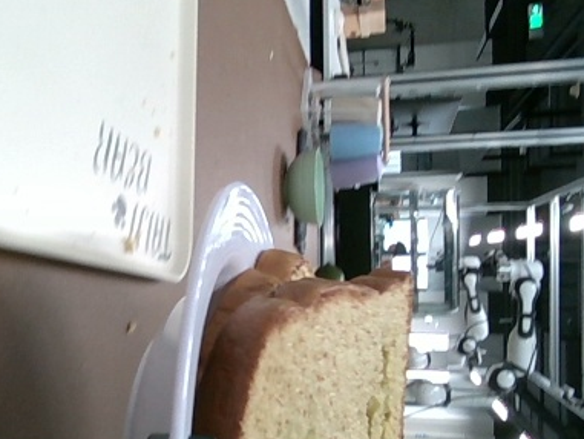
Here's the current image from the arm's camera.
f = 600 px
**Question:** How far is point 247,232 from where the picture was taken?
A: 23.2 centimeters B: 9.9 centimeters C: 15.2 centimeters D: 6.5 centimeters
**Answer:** A

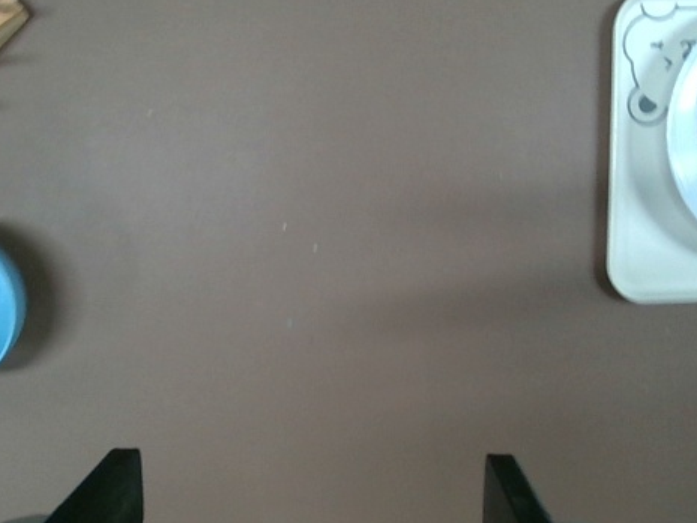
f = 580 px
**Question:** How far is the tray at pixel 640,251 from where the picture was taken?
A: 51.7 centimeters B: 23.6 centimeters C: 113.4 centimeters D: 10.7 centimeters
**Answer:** A

